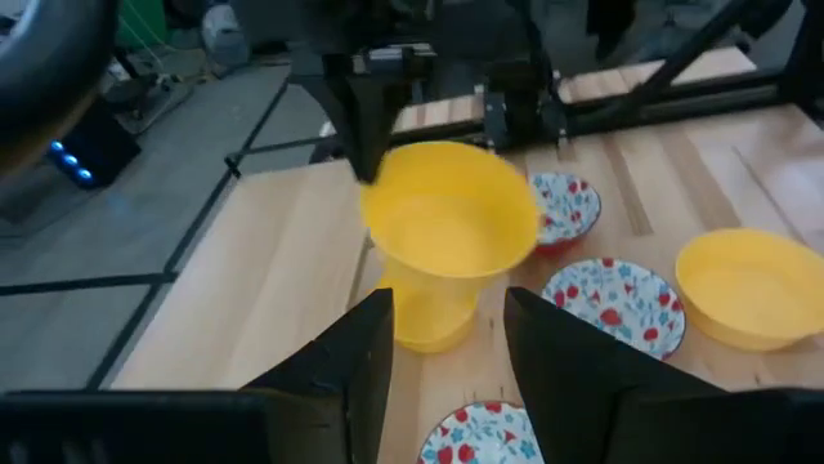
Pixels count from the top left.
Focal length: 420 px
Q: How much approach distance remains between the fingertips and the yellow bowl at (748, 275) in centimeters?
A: 27.8 centimeters.
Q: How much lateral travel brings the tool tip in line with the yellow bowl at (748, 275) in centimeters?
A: 32.2 centimeters right.
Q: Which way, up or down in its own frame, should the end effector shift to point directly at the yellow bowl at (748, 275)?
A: Down.
